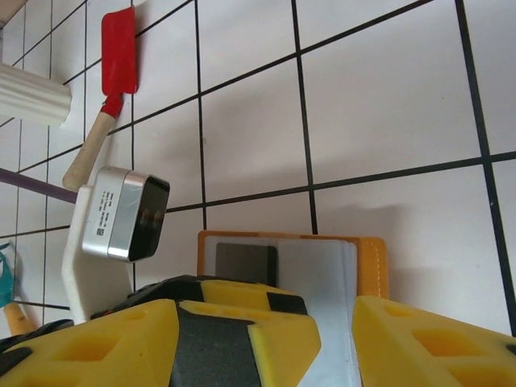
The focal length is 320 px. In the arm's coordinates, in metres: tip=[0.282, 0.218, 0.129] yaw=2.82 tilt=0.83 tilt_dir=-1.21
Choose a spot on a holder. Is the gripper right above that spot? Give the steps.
Holder: at (372, 261)
Spot straight below the gripper: (369, 279)
Error right in the image ≈ 0.003 m
Error up in the image ≈ 0.009 m
Image right, in the arm's axes = (cos(yaw), sin(yaw)) = (cos(2.82), sin(2.82)) = (-0.949, 0.316)
Image up, in the arm's axes = (-sin(yaw), cos(yaw)) = (-0.316, -0.949)
Move = error right * image right + error up * image up = 0.003 * (-0.949, 0.316) + 0.009 * (-0.316, -0.949) = (-0.006, -0.008) m
Target = tip + move = (0.282, 0.218) + (-0.006, -0.008) = (0.276, 0.210) m
Distance to move = sqrt((-0.006)^2 + (-0.008)^2) = 0.010 m
Lined up (within 0.02 m)? 0.010 < 0.02, so yes
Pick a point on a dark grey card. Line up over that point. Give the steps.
Dark grey card: at (246, 260)
Spot straight below the gripper: (369, 279)
Error right in the image ≈ -0.086 m
Error up in the image ≈ 0.009 m
Image right, in the arm's axes = (cos(yaw), sin(yaw)) = (cos(2.82), sin(2.82)) = (-0.949, 0.316)
Image up, in the arm's axes = (-sin(yaw), cos(yaw)) = (-0.316, -0.949)
Move = error right * image right + error up * image up = -0.086 * (-0.949, 0.316) + 0.009 * (-0.316, -0.949) = (0.079, -0.036) m
Target = tip + move = (0.282, 0.218) + (0.079, -0.036) = (0.361, 0.182) m
Distance to move = sqrt(0.079^2 + (-0.036)^2) = 0.087 m
Lined up before the move (within 0.02 m)? 0.087 >= 0.02, so no
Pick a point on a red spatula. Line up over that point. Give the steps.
Red spatula: at (117, 56)
Spot straight below the gripper: (369, 279)
Error right in the image ≈ -0.254 m
Error up in the image ≈ 0.226 m
Image right, in the arm's axes = (cos(yaw), sin(yaw)) = (cos(2.82), sin(2.82)) = (-0.949, 0.316)
Image up, in the arm's axes = (-sin(yaw), cos(yaw)) = (-0.316, -0.949)
Move = error right * image right + error up * image up = -0.254 * (-0.949, 0.316) + 0.226 * (-0.316, -0.949) = (0.170, -0.295) m
Target = tip + move = (0.282, 0.218) + (0.170, -0.295) = (0.452, -0.077) m
Distance to move = sqrt(0.170^2 + (-0.295)^2) = 0.340 m
Lined up before the move (within 0.02 m)? 0.340 >= 0.02, so no
